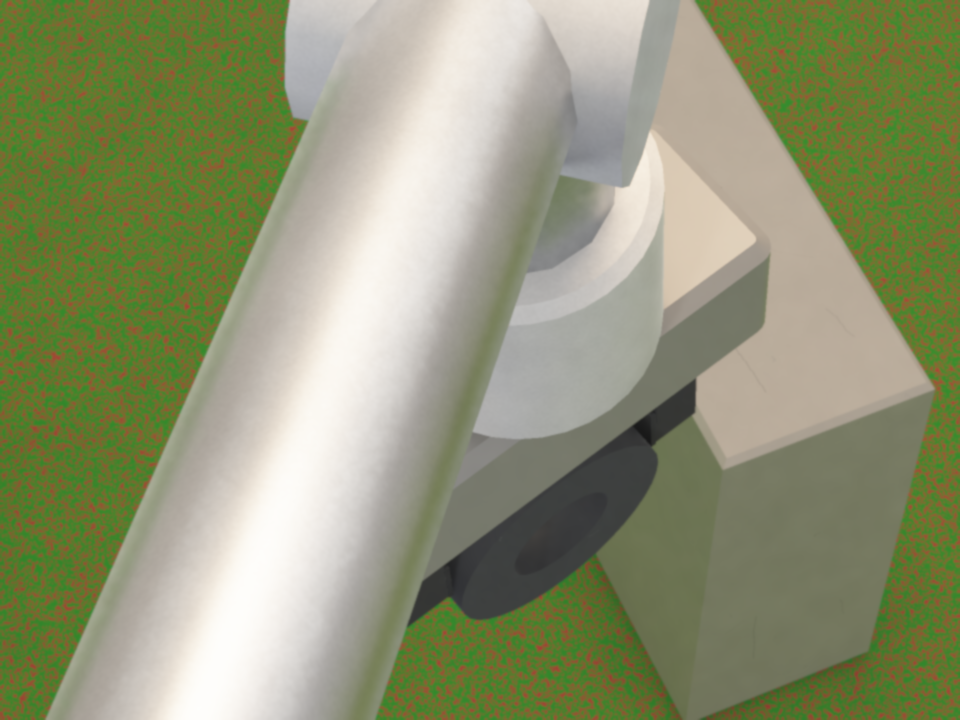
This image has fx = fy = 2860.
estimated depth of the surface at (247, 717) (mm): 400
the surface at (365, 549) z-depth (mm): 429
the surface at (650, 351) ↔ the surface at (247, 717) distance (mm): 265
